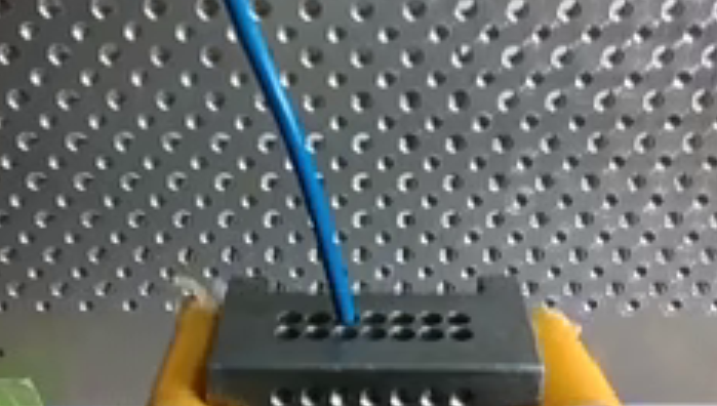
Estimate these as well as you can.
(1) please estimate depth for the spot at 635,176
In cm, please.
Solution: 40.7 centimeters.
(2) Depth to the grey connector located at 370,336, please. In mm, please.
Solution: 116 millimeters.
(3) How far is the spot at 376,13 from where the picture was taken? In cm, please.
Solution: 36.0 centimeters.
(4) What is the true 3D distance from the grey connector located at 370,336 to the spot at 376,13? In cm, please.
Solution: 26.0 centimeters.
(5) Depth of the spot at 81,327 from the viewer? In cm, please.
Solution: 44.9 centimeters.
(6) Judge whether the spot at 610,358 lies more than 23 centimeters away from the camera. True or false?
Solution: True.
